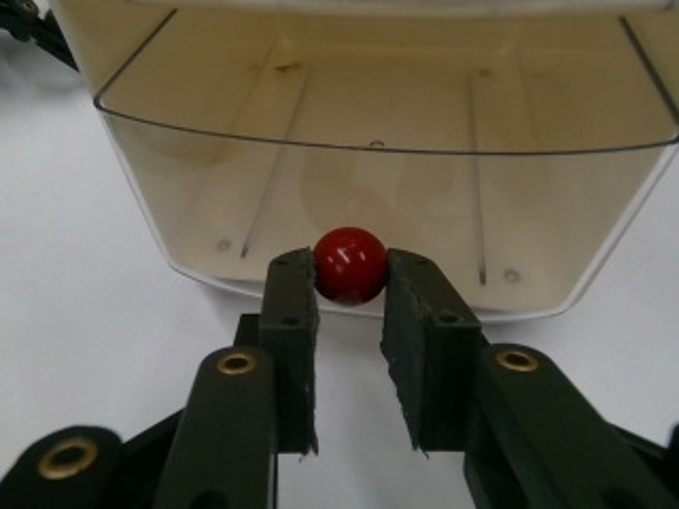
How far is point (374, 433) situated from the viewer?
133 mm

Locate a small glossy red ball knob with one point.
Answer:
(351, 264)

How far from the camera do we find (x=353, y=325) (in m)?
0.155

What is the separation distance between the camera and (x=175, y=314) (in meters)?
0.157

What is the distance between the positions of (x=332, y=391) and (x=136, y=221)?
0.108m

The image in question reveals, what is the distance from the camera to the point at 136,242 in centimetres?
17.8

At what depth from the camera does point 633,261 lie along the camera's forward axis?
0.175 metres

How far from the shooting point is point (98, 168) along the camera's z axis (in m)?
0.207

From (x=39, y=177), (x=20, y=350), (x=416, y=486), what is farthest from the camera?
(x=39, y=177)

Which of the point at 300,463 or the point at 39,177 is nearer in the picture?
the point at 300,463

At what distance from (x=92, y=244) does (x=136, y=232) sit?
1.8cm

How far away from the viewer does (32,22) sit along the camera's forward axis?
230 millimetres

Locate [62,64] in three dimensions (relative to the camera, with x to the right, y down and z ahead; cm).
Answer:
(-17.0, -11.6, 26.9)

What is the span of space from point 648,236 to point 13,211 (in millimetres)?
259

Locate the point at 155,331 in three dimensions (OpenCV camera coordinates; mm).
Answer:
(-62, 26, 152)

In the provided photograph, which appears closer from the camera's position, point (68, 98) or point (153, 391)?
point (153, 391)

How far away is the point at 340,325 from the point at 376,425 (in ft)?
0.113

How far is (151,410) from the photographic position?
0.444 ft
